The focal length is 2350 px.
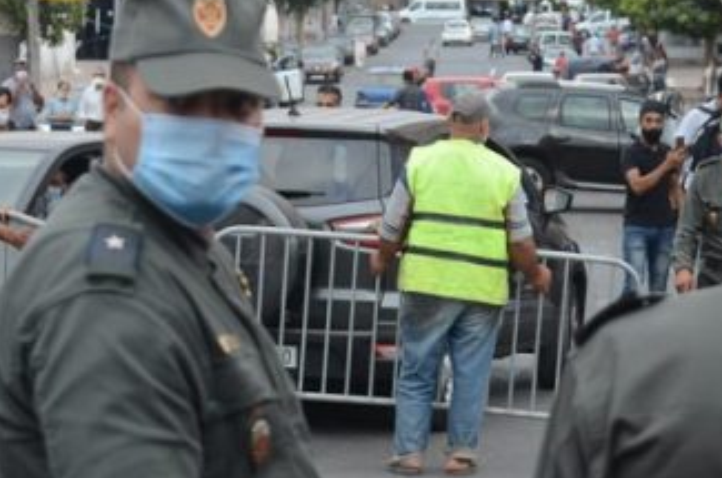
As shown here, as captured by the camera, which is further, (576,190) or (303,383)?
(576,190)

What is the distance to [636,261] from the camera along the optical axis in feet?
54.5

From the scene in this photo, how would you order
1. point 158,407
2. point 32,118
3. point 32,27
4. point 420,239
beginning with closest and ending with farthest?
1. point 158,407
2. point 420,239
3. point 32,118
4. point 32,27

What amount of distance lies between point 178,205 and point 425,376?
8.24 m

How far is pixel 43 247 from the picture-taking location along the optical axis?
134 inches

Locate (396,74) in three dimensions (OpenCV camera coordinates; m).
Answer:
(0.96, -4.41, 63.21)

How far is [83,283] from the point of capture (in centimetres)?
329

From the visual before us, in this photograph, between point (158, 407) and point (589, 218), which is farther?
point (589, 218)

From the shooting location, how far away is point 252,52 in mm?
3527

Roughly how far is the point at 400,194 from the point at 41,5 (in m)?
53.6

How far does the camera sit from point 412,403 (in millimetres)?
11674

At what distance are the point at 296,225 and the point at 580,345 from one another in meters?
9.68

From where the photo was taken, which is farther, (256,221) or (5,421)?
(256,221)

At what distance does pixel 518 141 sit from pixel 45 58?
47068 mm

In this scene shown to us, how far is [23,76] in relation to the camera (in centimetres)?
3870

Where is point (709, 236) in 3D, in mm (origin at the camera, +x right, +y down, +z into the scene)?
(1811, -13, 12124)

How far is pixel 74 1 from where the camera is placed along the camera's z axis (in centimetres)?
6036

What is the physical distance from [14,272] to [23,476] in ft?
0.98

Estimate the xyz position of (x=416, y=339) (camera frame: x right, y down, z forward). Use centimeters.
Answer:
(27, 50, 1163)

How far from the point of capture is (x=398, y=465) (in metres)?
11.7

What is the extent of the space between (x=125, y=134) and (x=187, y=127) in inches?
3.7

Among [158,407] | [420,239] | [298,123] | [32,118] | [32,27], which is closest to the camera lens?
[158,407]

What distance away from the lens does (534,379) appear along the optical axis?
517 inches
